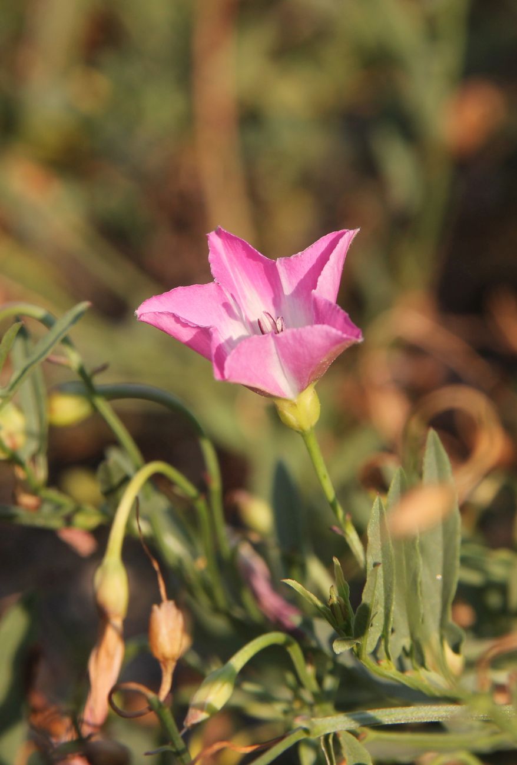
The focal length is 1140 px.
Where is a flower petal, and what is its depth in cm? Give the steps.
Location: (285, 359)
Endpoints: (221, 378), (353, 341)
Size in the image = √((353 − 221)² + (378 − 341)²) = 137 px
True size ≈ 1.4 cm
Depth = focal length × true size / size in the image = 1140 × 1.4 / 137 = 11.6 cm
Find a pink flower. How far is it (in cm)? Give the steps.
Location: (262, 313)
Endpoints: (139, 318), (346, 313)
Size in the image = √((346 − 139)² + (318 − 313)²) = 207 px
True size ≈ 2.3 cm
Depth = focal length × true size / size in the image = 1140 × 2.3 / 207 = 12.7 cm
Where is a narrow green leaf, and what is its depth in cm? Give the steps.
Location: (440, 548)
Endpoints: (432, 430), (441, 637)
Size in the image = √((441 − 432)² + (637 − 430)²) = 207 px
True size ≈ 2.4 cm
Depth = focal length × true size / size in the image = 1140 × 2.4 / 207 = 13.2 cm
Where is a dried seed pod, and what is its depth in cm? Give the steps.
Location: (167, 640)
Endpoints: (162, 700), (167, 601)
Size in the image = √((167 − 162)² + (700 − 601)²) = 99 px
True size ≈ 1.1 cm
Depth = focal length × true size / size in the image = 1140 × 1.1 / 99 = 12.7 cm
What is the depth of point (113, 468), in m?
0.14
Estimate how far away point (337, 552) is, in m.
0.17
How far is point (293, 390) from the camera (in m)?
0.12
